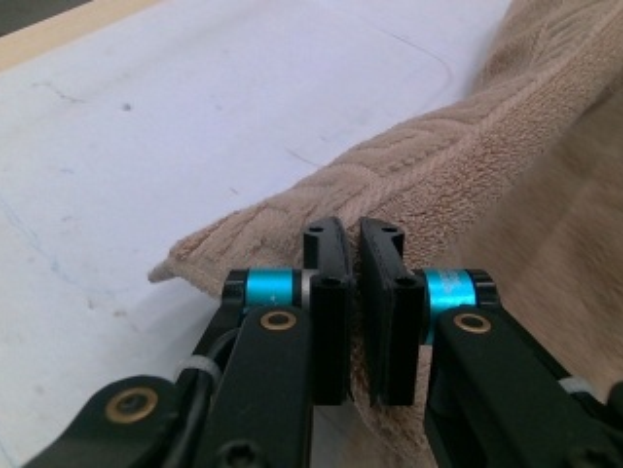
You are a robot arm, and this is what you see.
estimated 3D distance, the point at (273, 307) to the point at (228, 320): 1.1 cm
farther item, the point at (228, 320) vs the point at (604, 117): the point at (604, 117)
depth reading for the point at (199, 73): 28.8 cm
